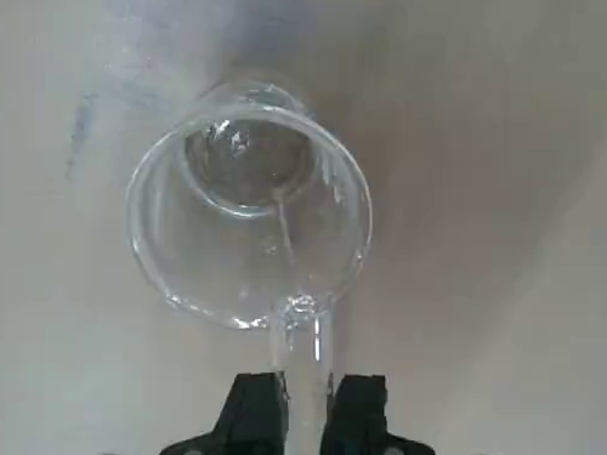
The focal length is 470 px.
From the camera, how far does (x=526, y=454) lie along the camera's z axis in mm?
345

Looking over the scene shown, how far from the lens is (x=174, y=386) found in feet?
0.946

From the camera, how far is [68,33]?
212 millimetres

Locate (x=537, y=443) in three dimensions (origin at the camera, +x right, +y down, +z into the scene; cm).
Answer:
(18.1, 16.8, 34.1)

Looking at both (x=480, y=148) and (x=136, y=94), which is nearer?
(x=136, y=94)

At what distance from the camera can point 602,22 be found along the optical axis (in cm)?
22.7

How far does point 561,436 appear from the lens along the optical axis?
341 millimetres

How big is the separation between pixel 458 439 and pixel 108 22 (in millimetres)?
337

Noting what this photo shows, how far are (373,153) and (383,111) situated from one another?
0.022 m

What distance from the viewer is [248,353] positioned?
284 millimetres

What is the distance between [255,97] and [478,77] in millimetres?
111

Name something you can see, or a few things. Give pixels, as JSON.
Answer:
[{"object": "test tube", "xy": [302, 357]}]

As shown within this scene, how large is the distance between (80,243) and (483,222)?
21.8 cm

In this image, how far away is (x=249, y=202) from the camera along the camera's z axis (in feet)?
0.794

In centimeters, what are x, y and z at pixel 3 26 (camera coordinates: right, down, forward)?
(-12.5, -8.4, 21.0)

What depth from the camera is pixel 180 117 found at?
0.229m

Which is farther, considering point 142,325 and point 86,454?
point 86,454

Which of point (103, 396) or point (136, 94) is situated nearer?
point (136, 94)
